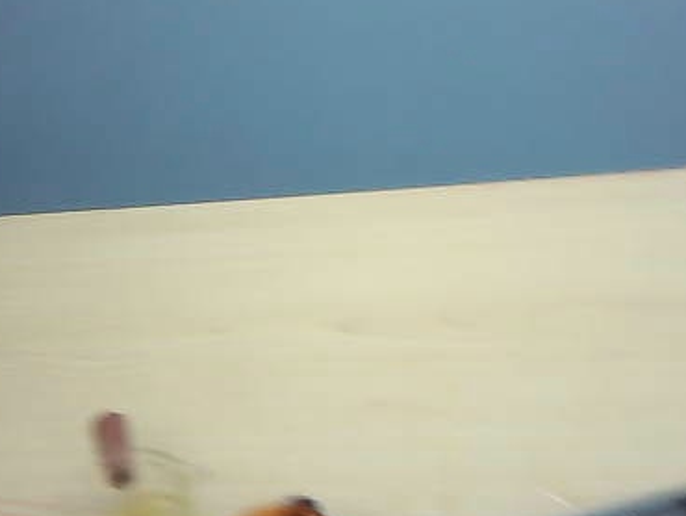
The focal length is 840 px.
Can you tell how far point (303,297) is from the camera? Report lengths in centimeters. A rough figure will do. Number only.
62
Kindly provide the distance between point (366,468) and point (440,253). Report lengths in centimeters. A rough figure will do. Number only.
22
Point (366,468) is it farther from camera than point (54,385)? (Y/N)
N
